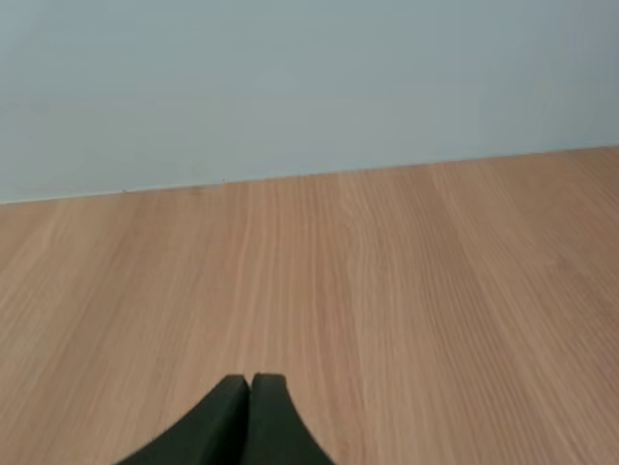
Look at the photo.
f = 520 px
nearer of the spot at <587, 296> and the spot at <118, 200>: the spot at <587, 296>
distance from camera to the spot at <427, 210>: 415 mm
the spot at <474, 339> vs the spot at <83, 296> nearer: the spot at <474, 339>
nearest to cam (the spot at <512, 444>|the spot at <54, 382>): the spot at <512, 444>
